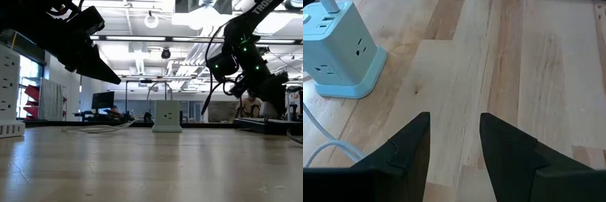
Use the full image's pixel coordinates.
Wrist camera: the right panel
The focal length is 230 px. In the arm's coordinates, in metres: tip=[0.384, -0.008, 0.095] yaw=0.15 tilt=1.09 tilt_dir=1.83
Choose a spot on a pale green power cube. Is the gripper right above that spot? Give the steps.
Pale green power cube: pixel (333, 50)
Spot straight below the gripper: (473, 188)
Offset right in the image ~ -0.120 m
Offset up in the image ~ 0.113 m
Image right, in the arm's axes = (cos(yaw), sin(yaw)) = (cos(0.15), sin(0.15)) = (0.989, 0.149)
Image up, in the arm's axes = (-sin(yaw), cos(yaw)) = (-0.149, 0.989)
Move = offset right * image right + offset up * image up = -0.120 * (0.989, 0.149) + 0.113 * (-0.149, 0.989) = (-0.136, 0.094) m
New position = tip + move = (0.384, -0.008) + (-0.136, 0.094) = (0.248, 0.086) m
Length of the move = sqrt((-0.136)**2 + 0.094**2) = 0.165 m
Lined up (within 0.02 m)? 0.165 >= 0.02, so no
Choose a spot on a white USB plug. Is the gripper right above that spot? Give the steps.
White USB plug: pixel (328, 2)
Spot straight below the gripper: (473, 188)
Offset right in the image ~ -0.122 m
Offset up in the image ~ 0.153 m
Image right, in the arm's axes = (cos(yaw), sin(yaw)) = (cos(0.15), sin(0.15)) = (0.989, 0.149)
Image up, in the arm's axes = (-sin(yaw), cos(yaw)) = (-0.149, 0.989)
Move = offset right * image right + offset up * image up = -0.122 * (0.989, 0.149) + 0.153 * (-0.149, 0.989) = (-0.143, 0.133) m
New position = tip + move = (0.384, -0.008) + (-0.143, 0.133) = (0.241, 0.125) m
Length of the move = sqrt((-0.143)**2 + 0.133**2) = 0.195 m
Lined up (within 0.02 m)? 0.195 >= 0.02, so no
